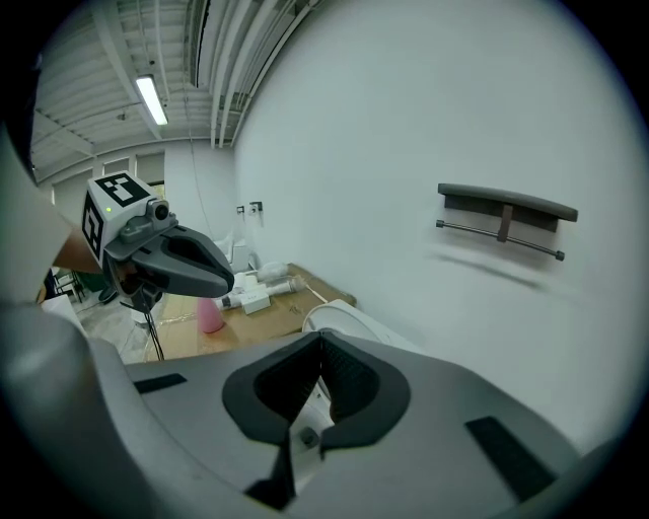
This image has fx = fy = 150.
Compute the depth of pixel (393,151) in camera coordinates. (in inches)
Pixel (393,151) sits about 15.6 inches away.
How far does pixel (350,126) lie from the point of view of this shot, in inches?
Roughly 19.2 inches.
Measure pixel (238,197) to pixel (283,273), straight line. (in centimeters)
About 265.3 centimeters, straight-line.
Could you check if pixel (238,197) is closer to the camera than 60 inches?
no
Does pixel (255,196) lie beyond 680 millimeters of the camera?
yes
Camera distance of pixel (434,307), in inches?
About 15.6 inches.
